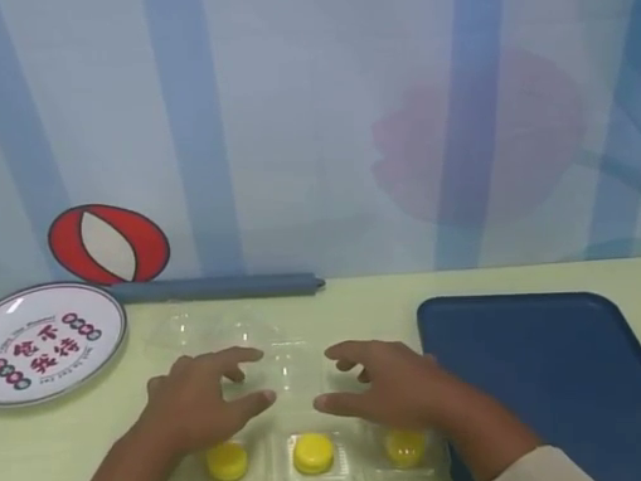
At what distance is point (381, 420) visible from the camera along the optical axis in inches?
22.25

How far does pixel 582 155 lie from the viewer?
74.7cm

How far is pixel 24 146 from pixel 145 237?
17.5 cm

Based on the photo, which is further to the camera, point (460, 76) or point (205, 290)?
point (205, 290)

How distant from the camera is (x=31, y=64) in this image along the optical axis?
0.60m

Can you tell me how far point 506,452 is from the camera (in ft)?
1.64

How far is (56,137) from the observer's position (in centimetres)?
65.3

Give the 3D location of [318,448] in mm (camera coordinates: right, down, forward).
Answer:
(-4, 210, 619)

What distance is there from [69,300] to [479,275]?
0.51m

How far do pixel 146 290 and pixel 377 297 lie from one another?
0.910ft

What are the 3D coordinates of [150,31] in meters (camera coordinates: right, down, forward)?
(-0.160, -0.216, 0.586)

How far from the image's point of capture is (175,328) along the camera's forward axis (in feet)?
2.44

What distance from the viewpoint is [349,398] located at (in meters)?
0.58

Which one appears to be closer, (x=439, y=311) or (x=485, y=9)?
(x=485, y=9)

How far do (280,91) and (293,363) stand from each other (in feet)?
1.01

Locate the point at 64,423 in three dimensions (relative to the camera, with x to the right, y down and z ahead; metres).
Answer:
(-0.262, 0.205, 0.664)

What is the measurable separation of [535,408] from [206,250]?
1.293ft

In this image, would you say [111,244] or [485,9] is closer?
[485,9]

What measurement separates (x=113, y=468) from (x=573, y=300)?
544 mm

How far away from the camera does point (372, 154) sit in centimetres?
70.2

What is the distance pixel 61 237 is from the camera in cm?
74.6
